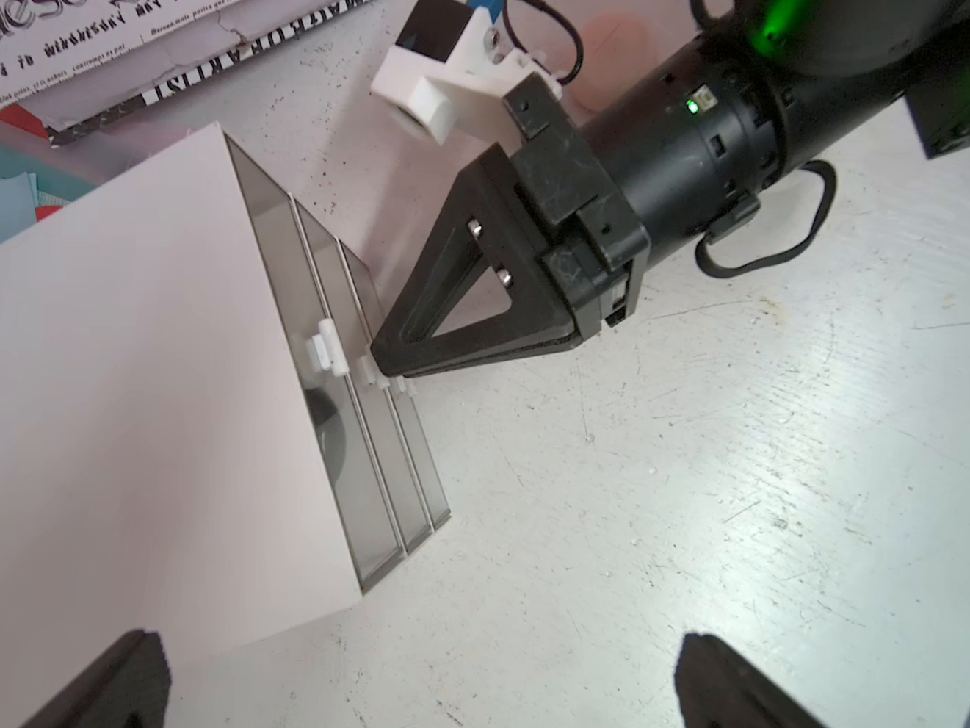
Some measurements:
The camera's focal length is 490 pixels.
(1) Work out how far left or right the newspaper @ (52, 13) is from the claw.
Solution: Left: 21.7 centimetres.
(2) What's the vertical misalignment between the gripper heading and the newspaper @ (52, 13), seen in the wrist cam?
Solution: Up: 13.6 centimetres.
(3) how far do I still have to push forward to be even with the newspaper @ (52, 13)
Solution: 26.9 centimetres.
